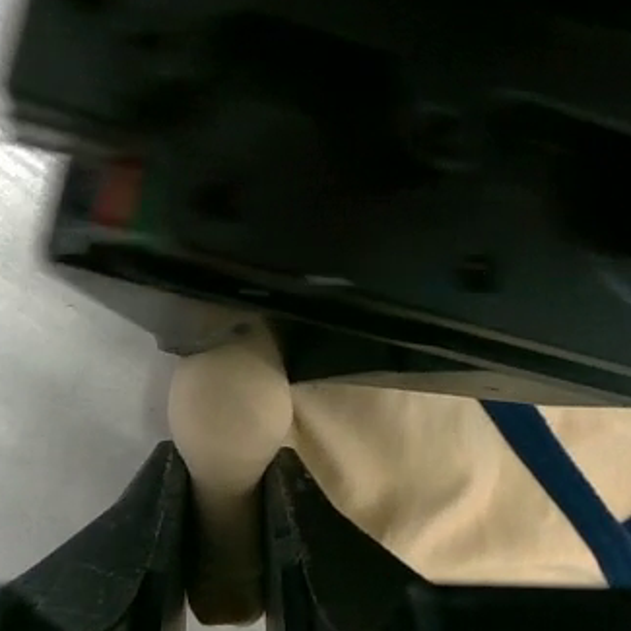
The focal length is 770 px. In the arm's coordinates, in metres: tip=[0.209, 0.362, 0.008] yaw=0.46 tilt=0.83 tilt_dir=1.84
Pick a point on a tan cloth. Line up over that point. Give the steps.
Tan cloth: pixel (418, 466)
Going straight down, the gripper lands at: (215, 448)
Error right in the picture ~ 0.042 m
Error up in the picture ~ -0.004 m
Picture right, in the arm's axes = (cos(yaw), sin(yaw)) = (cos(0.46), sin(0.46)) = (0.896, 0.444)
Picture up, in the arm's axes = (-sin(yaw), cos(yaw)) = (-0.444, 0.896)
Move = error right * picture right + error up * picture up = 0.042 * (0.896, 0.444) + (-0.004) * (-0.444, 0.896) = (0.039, 0.015) m
New position = tip + move = (0.209, 0.362) + (0.039, 0.015) = (0.248, 0.377) m
Distance to move = sqrt(0.039**2 + 0.015**2) = 0.042 m
Lined up already (within 0.02 m)? 0.042 >= 0.02, so no
